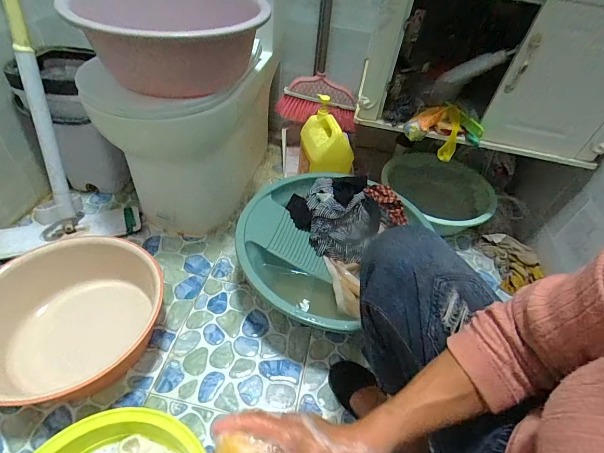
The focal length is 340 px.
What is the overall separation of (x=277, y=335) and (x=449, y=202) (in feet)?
2.836

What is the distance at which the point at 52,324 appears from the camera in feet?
2.257

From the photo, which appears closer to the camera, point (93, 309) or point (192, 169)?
point (93, 309)

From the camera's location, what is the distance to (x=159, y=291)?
30.18 inches

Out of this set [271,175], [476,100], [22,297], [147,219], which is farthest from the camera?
[271,175]

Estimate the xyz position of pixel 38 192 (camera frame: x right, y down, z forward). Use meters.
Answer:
(-0.814, -0.105, 1.037)

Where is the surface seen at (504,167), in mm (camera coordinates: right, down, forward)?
(709, -206, 1173)

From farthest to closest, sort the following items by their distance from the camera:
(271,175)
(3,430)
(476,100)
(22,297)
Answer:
(271,175)
(476,100)
(22,297)
(3,430)

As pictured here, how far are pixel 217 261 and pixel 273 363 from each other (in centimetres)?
33.3

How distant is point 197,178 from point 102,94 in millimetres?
358

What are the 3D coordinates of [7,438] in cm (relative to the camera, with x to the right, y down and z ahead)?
(-53.4, 38.4, 60.9)

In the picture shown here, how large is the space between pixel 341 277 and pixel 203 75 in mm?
567

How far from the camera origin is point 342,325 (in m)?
0.657

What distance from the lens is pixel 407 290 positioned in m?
0.427

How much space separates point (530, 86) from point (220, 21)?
2.768 feet

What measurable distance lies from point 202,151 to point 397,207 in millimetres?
601

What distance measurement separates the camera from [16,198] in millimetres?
995

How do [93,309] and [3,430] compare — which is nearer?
[3,430]

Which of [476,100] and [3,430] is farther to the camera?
[476,100]

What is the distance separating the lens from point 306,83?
4.115 ft

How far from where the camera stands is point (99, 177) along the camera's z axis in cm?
108.8

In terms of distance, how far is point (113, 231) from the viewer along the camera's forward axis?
3.538 feet

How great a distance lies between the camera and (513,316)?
0.352m
